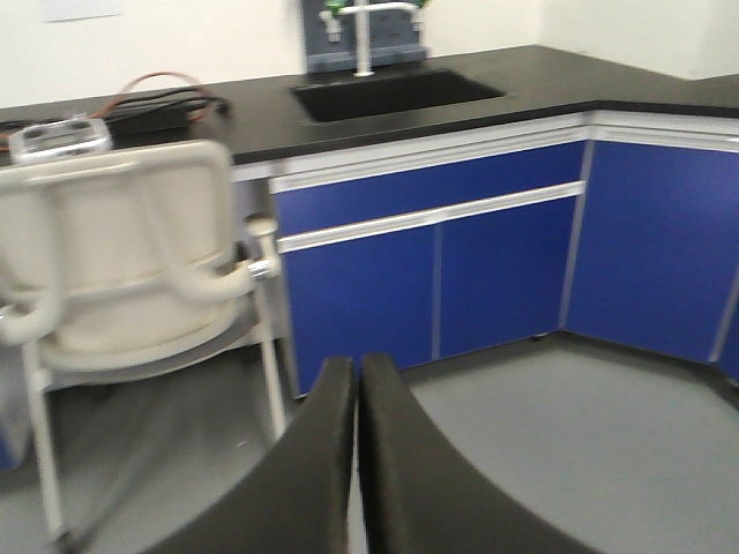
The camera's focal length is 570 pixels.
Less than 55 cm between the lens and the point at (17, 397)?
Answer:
no
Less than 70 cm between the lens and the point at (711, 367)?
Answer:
no
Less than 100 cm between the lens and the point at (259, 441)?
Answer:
no
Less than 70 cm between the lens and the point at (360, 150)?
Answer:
no
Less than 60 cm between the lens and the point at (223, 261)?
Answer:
no
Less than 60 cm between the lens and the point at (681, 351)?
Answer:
no
